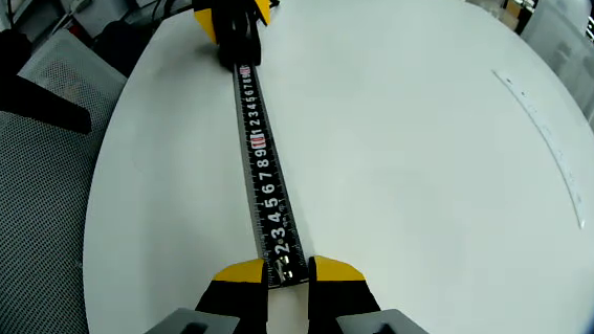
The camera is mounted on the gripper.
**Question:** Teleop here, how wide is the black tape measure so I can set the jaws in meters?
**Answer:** 0.025

